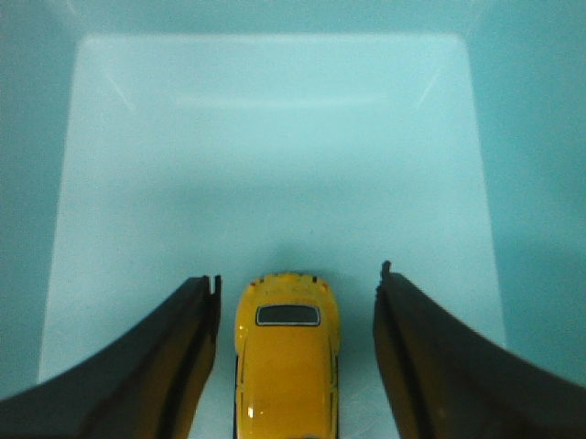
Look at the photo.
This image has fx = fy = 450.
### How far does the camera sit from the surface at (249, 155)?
239 mm from the camera.

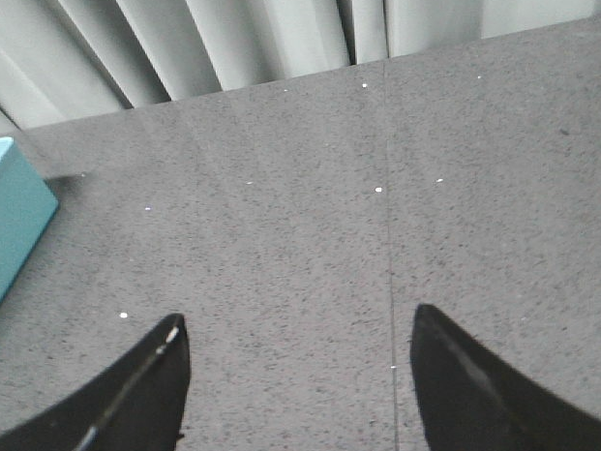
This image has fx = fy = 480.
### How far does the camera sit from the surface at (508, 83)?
528 mm from the camera.

